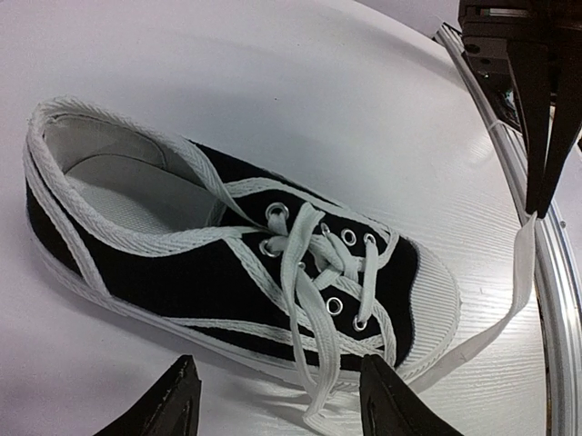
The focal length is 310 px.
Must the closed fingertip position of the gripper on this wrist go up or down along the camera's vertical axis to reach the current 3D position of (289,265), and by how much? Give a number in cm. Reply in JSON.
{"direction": "up", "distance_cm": 3.4}

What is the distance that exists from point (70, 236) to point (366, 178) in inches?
8.21

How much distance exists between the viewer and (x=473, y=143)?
33.9 cm

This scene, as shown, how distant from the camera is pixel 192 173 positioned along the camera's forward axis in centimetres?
12.1

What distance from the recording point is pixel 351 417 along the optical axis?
5.88 inches

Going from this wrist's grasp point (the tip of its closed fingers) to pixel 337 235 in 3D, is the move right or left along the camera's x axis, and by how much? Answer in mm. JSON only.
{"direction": "right", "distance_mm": 25}

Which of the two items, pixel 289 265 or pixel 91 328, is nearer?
pixel 289 265

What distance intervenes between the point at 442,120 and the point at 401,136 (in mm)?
101

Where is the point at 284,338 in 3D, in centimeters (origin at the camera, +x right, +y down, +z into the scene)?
(0.1, 5.0, 11.7)

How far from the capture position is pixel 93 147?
0.123 m

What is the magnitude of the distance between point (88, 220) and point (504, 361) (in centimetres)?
30.5

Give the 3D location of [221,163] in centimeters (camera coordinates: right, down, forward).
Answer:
(-2.3, -1.9, 11.7)

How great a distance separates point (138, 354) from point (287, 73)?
261 millimetres

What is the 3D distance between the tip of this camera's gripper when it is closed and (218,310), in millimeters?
32

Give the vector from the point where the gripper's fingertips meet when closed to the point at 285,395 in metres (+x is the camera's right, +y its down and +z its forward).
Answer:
(0.002, 0.045, 0.054)

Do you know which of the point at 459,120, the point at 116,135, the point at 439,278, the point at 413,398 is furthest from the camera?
the point at 459,120

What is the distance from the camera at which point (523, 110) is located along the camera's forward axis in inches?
4.14

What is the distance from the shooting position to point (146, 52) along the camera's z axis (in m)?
0.236

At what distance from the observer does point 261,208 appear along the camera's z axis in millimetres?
117

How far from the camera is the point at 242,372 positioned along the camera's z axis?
147mm

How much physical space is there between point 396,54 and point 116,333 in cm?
45.4

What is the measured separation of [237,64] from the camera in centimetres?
26.1

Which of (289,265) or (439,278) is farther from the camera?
(439,278)

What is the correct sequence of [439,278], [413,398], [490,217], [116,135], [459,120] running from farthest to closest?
[459,120] → [490,217] → [439,278] → [116,135] → [413,398]

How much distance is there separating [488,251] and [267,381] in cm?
23.8

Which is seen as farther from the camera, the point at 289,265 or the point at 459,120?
the point at 459,120

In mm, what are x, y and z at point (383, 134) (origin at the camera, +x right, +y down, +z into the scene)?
(95, -73, 276)
